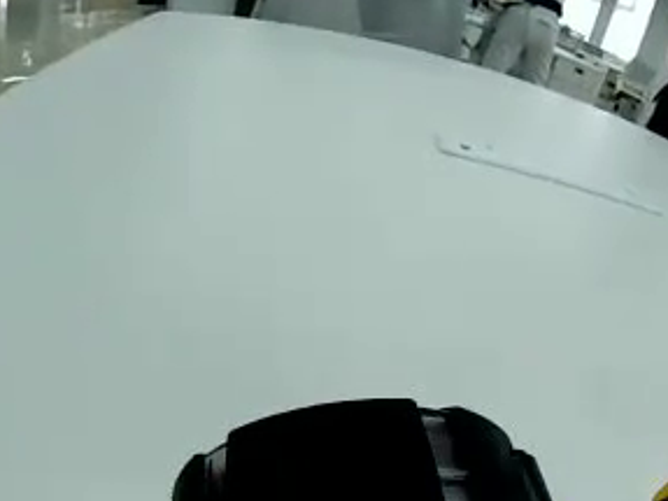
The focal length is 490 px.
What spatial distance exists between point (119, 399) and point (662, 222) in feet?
1.841

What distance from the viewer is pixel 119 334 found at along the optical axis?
0.640 feet

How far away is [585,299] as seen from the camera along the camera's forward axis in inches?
11.59

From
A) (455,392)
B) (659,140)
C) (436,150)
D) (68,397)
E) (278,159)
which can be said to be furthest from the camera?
(659,140)

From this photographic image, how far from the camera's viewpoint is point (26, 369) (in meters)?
0.167

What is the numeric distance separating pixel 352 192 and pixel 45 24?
4.839 metres

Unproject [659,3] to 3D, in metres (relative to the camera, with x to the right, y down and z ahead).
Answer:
(3.808, -3.142, 4.476)

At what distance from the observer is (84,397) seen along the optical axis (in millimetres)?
165

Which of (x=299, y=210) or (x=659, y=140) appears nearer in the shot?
(x=299, y=210)

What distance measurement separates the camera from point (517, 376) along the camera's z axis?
0.222 metres

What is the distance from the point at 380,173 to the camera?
1.263ft

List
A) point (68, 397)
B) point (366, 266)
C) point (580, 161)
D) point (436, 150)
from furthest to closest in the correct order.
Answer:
point (580, 161) → point (436, 150) → point (366, 266) → point (68, 397)

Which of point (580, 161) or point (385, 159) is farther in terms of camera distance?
point (580, 161)

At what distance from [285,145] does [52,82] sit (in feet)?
0.934

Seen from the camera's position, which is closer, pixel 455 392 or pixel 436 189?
pixel 455 392

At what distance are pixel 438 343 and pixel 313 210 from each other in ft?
0.408

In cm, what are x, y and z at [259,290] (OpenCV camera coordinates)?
(-3.6, 1.9, 23.8)

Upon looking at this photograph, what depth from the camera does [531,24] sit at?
223.5 centimetres

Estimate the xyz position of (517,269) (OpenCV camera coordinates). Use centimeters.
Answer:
(12.0, 1.1, 30.7)

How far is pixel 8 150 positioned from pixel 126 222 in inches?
6.00

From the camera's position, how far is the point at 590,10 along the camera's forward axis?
512.0cm

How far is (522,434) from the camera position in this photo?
191mm

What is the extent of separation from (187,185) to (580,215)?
13.40 inches
